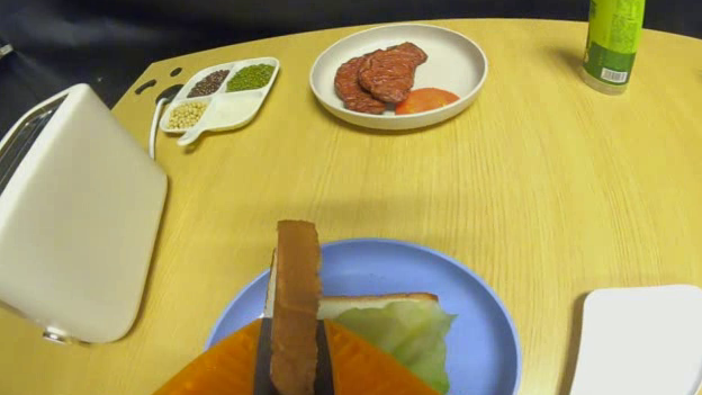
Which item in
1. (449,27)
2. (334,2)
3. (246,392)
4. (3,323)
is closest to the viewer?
(246,392)

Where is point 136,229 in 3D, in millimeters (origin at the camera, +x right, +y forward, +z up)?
(-184, 280, -34)

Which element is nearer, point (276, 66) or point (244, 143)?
point (244, 143)

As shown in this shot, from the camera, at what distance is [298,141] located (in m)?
0.376

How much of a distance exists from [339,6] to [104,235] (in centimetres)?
52.1

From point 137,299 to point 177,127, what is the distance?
256 millimetres

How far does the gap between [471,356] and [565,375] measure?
0.249ft

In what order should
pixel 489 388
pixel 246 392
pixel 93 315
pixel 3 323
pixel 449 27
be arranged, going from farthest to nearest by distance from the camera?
1. pixel 449 27
2. pixel 3 323
3. pixel 93 315
4. pixel 489 388
5. pixel 246 392

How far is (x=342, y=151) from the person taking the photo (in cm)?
35.5

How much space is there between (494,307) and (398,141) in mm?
203

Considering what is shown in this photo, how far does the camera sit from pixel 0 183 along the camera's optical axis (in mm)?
196

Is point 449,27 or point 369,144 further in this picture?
point 449,27

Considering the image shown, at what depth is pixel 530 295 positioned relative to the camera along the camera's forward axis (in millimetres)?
233

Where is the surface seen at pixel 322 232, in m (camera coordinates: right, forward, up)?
(-0.023, 0.301, -0.033)

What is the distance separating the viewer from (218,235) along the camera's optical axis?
0.315 meters

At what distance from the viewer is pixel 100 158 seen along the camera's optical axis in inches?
9.73

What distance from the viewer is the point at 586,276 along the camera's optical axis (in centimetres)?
22.9

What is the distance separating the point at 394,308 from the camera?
21.5 cm

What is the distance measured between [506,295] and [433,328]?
0.066 meters

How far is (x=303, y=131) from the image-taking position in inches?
15.17

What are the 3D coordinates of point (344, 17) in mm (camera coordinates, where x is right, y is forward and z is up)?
(-1, 547, 341)

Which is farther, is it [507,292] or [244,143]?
[244,143]

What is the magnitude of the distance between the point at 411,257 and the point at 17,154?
1.098 feet
